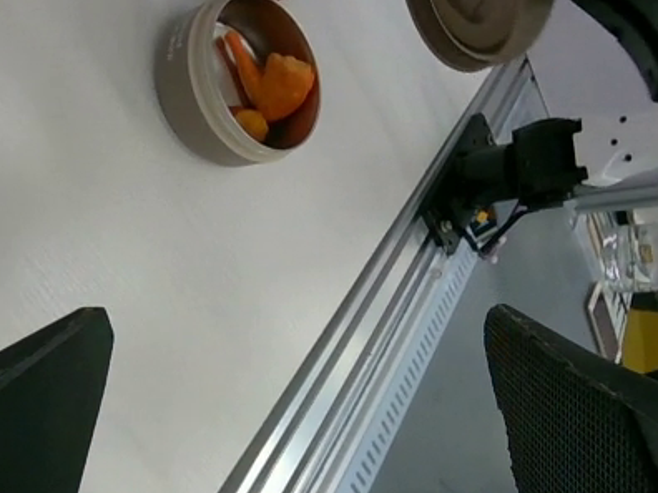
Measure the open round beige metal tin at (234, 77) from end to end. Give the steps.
Physical span ≈ 10.7 cm
Opposite edges: (200, 7), (276, 160)
Span in pixels = sqrt((276 - 200)^2 + (160 - 7)^2) = 171 px
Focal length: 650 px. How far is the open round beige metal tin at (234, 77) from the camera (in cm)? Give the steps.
Distance from the camera = focal length * physical span / span in pixels = 650 * 10.7 / 171 = 40.7 cm
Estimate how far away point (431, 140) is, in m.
0.707
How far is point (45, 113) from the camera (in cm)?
37.0
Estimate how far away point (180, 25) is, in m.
0.423
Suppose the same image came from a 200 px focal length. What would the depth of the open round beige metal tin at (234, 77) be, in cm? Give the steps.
Distance from the camera = focal length * physical span / span in pixels = 200 * 10.7 / 171 = 12.5 cm
